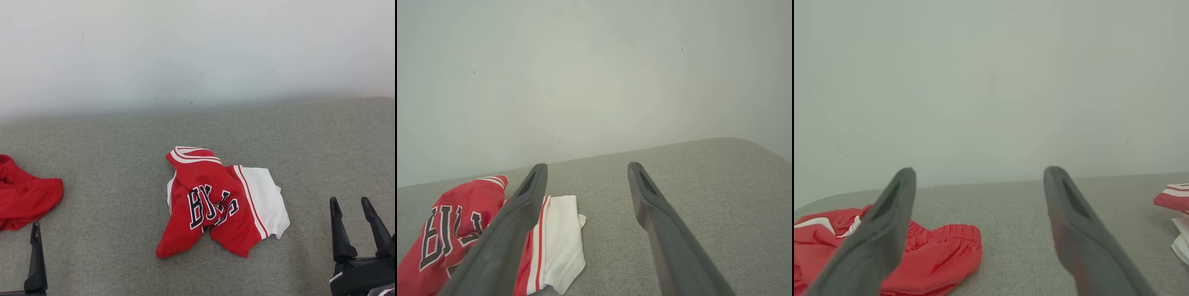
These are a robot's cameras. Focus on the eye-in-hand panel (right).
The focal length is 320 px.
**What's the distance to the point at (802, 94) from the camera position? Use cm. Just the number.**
61.8

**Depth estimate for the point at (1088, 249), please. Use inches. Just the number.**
3.1

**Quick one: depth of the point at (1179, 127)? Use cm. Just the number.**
66.7

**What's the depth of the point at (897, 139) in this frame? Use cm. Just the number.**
65.3

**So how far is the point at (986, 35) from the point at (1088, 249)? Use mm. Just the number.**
569

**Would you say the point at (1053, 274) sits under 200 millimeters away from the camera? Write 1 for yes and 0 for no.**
0

